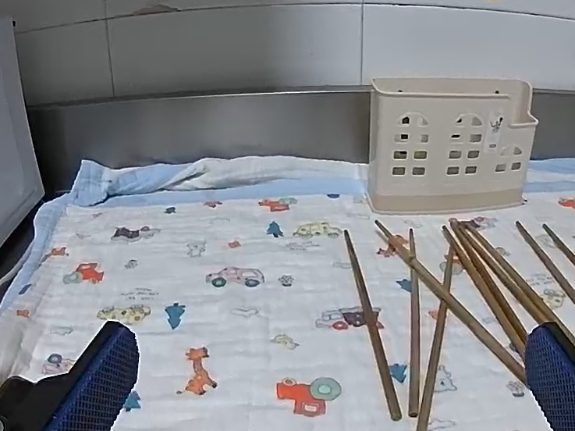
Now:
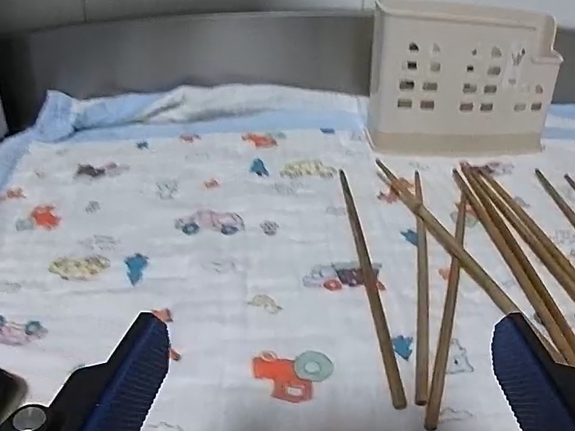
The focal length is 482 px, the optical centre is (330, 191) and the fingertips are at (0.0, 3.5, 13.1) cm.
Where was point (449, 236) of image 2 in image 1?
[438, 282]
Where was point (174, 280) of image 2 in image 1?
[206, 324]
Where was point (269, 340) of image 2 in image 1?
[288, 370]
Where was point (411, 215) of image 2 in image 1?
[405, 266]
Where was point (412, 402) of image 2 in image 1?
[406, 415]
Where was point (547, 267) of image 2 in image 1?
[522, 305]
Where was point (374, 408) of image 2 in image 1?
[375, 420]
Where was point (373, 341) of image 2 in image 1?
[373, 368]
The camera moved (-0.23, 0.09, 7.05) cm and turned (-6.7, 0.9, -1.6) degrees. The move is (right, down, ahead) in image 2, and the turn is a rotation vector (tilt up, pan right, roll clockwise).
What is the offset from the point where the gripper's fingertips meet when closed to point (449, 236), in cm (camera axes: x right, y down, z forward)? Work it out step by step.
Match in image 1: (438, 282)
Lens distortion: small
With the camera's turn undone = (438, 282) rotated by (6.7, -0.9, 1.6) degrees = (427, 227)
Disparity in x = 427 - 449 = -22 px
Pixels from centre = 427 - 330 = 97 px
Depth = (focal length × move right - pixels from centre × move ahead) / disparity = (482 × (-0.23) - 97 × 7.05) / (-22) = (-110.86 - 683.85) / (-22) = -794.71 / (-22) = 36.1 cm
Right of the camera ≈ 9.1 cm
Down from the camera ≈ 3.4 cm
From the fingertips = (right, down, depth) - fingertips = (9.1, 3.4, 36.1) - (0.0, 3.5, 13.1) = (9.1, -0.1, 23.0) cm
Would the fingertips close on that exact spot? no
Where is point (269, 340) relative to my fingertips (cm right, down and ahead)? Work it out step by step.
Match in image 1: (288, 370)
Lens distortion: too large to triangulate
Depth ≈ 27.6 cm
Right of the camera ≈ -3.6 cm
Down from the camera ≈ 8.9 cm
From the fingertips = (right, down, depth) - fingertips = (-3.6, 8.9, 27.6) - (0.0, 3.5, 13.1) = (-3.6, 5.4, 14.5) cm
Would the fingertips close on that exact spot? no
